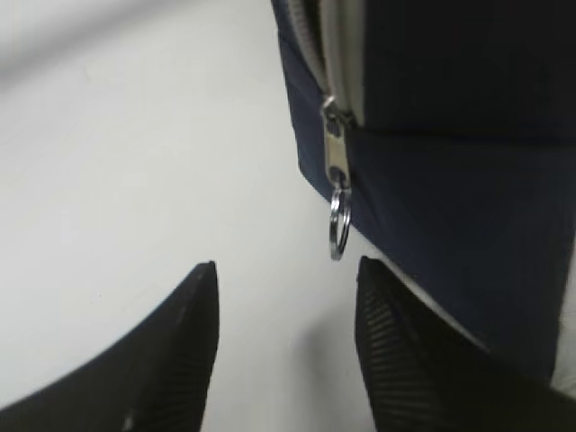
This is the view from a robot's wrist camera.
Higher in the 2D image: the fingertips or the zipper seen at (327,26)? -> In the 2D image, the zipper seen at (327,26) appears higher than the fingertips.
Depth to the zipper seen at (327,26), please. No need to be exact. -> 9 centimetres.
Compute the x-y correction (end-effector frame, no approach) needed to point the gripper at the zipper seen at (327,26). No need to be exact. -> Right 1 centimetre / up 7 centimetres.
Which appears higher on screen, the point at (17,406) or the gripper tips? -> In the photo, the gripper tips appear higher than the point at (17,406).
